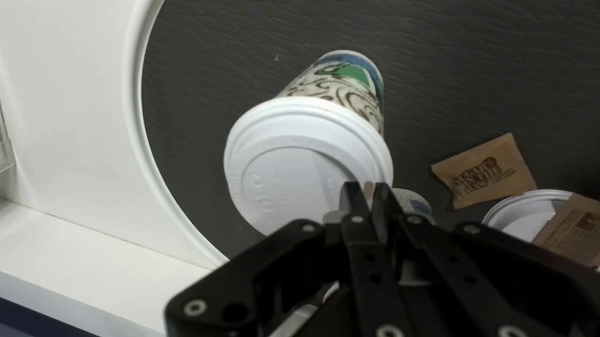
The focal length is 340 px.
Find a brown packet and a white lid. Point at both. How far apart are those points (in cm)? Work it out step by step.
Brown packet: pixel (484, 174), depth ≈ 26.2 cm
White lid: pixel (303, 148), depth ≈ 16.1 cm
Offset across the image ≈ 13.9 cm
Depth offset = 26.2 - 16.1 = 10.1 cm
Total distance = √(offset across the image² + depth offset²) = √(13.9² + 10.1²) = 17.2 cm
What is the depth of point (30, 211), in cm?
52.7
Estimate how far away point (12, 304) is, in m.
0.55
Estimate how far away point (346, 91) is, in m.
0.18
